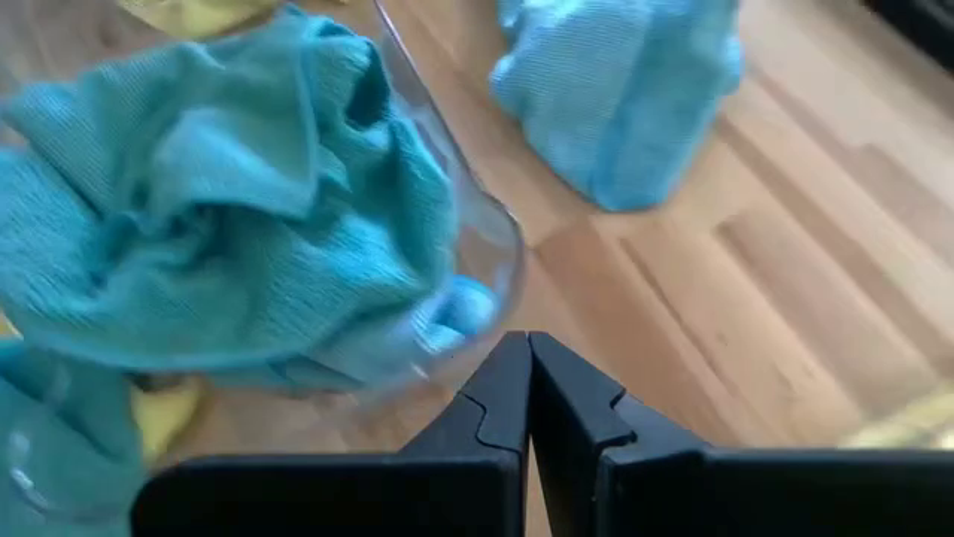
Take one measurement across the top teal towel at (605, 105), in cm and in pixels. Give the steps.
Physical size ≈ 12.0 cm
Edge pixels: (501, 105), (717, 105)
Size in the image = 717 - 501 = 216 px
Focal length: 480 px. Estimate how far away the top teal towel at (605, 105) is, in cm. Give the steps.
Depth = focal length * physical size / size in the image = 480 * 12.0 / 216 = 26.7 cm
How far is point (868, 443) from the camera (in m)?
0.225
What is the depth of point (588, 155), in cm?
27.1
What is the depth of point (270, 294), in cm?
19.7
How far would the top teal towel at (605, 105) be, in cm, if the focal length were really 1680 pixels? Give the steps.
Depth = focal length * physical size / size in the image = 1680 * 12.0 / 216 = 93.3 cm
